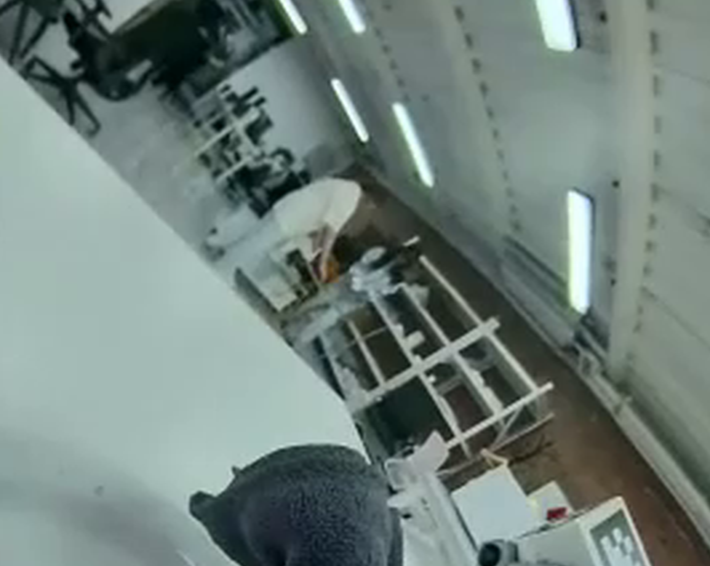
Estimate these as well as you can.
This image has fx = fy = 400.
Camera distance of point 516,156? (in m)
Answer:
Maybe 4.183 m.
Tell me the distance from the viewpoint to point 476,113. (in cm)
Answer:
Estimated at 420.8 cm.
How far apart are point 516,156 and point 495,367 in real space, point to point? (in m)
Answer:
About 2.303 m apart.
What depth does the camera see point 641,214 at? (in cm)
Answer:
Close to 272.3 cm.
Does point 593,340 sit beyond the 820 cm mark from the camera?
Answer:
no
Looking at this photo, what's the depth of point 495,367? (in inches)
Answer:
177.2 in, roughly.
